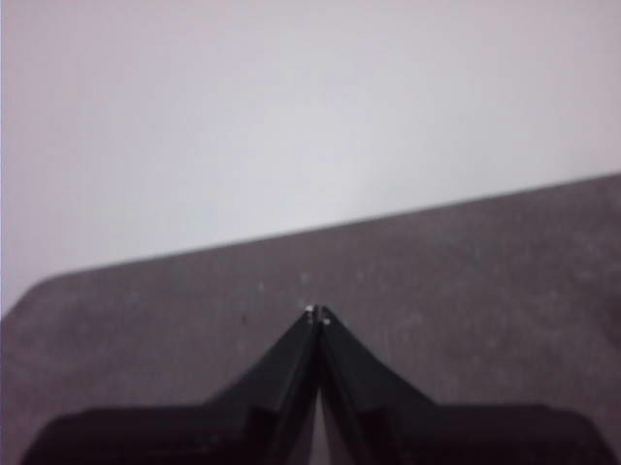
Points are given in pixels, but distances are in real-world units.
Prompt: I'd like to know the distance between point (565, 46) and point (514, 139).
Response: Around 192 millimeters.

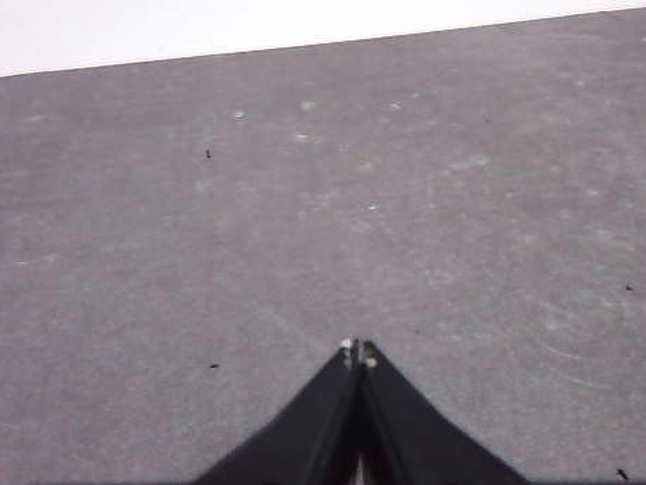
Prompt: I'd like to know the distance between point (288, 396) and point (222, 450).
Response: Around 39 millimeters.

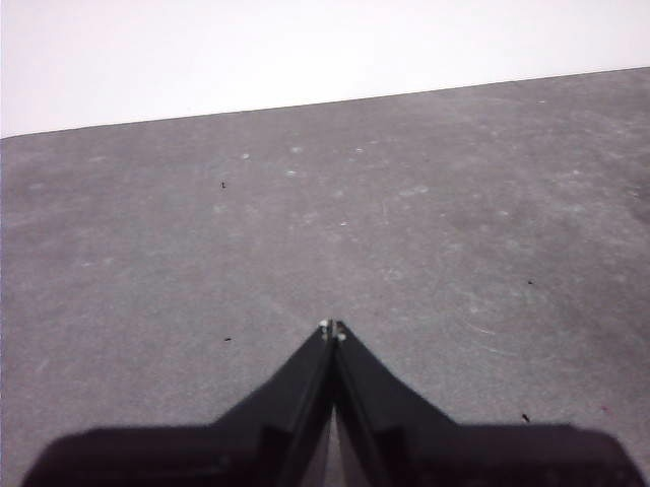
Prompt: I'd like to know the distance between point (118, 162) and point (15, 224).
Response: Around 159 millimeters.

